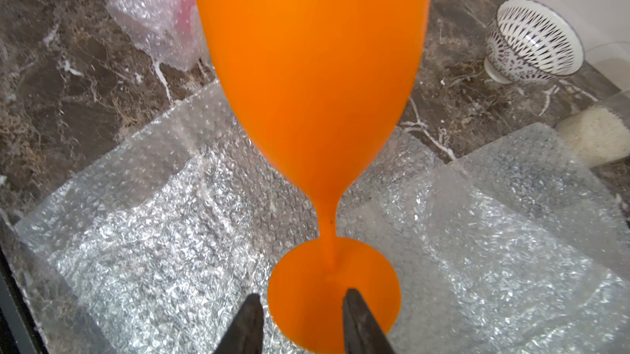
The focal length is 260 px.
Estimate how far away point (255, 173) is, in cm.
26.3
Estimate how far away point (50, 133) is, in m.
0.249
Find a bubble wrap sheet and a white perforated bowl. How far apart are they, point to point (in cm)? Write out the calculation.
Bubble wrap sheet: pixel (204, 242), depth ~ 23.3 cm
White perforated bowl: pixel (534, 44), depth ~ 35.4 cm
Offset in the image plane ~ 45.7 cm
Depth offset = 35.4 - 23.3 = 12.1 cm
Total distance = sqrt(offset in the image plane**2 + depth offset**2) = sqrt(45.7**2 + 12.1**2) = 47.3 cm
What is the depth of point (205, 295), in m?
0.219
